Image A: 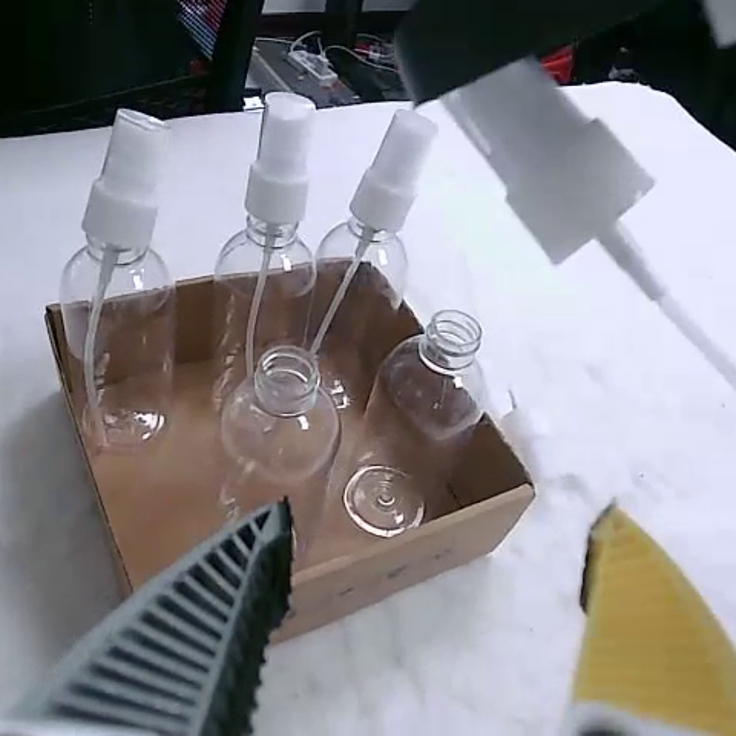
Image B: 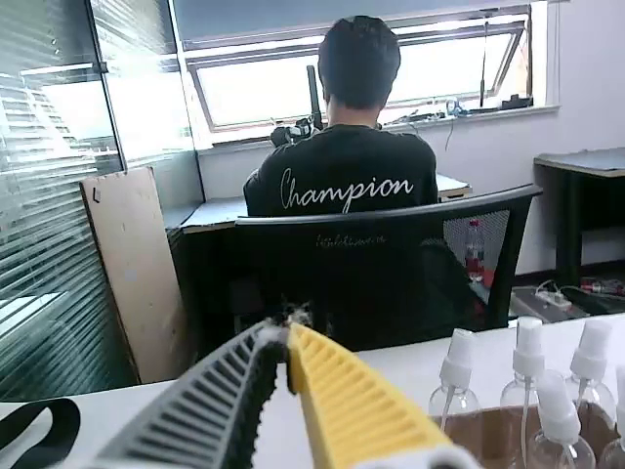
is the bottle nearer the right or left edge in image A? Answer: left
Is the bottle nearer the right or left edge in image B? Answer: right
